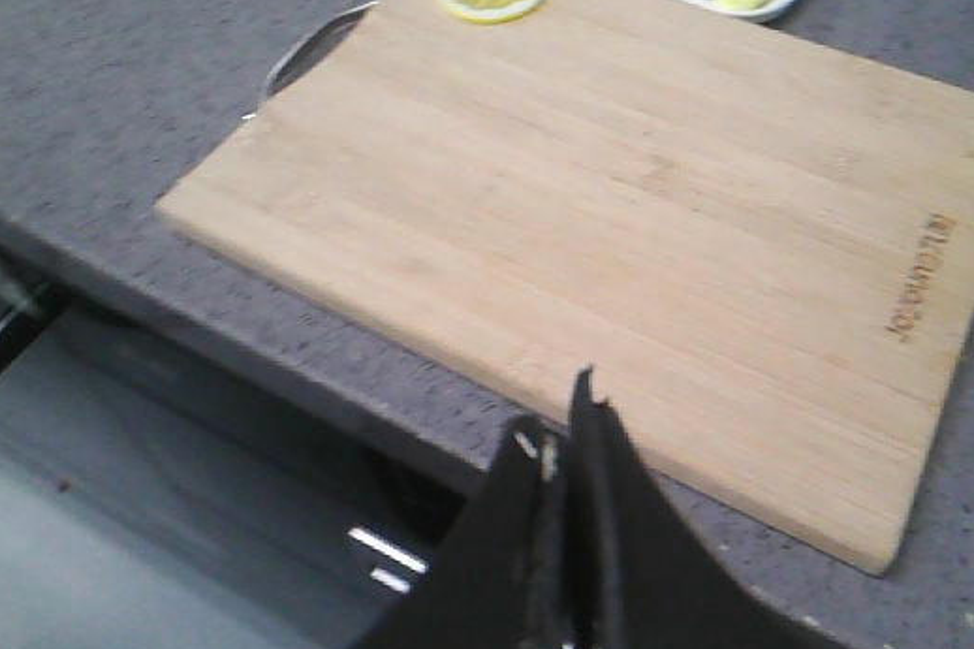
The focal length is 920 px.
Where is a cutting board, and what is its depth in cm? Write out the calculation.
Pixel: (630, 207)
Edge pixels: (258, 111), (963, 345)
Size in the image = sqrt((963 - 258)^2 + (345 - 111)^2) = 743 px
Physical size: about 32.5 cm
Distance = focal length * physical size / size in the image = 920 * 32.5 / 743 = 40.2 cm
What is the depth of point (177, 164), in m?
0.444
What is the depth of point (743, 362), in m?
0.354
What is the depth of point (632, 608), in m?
0.070
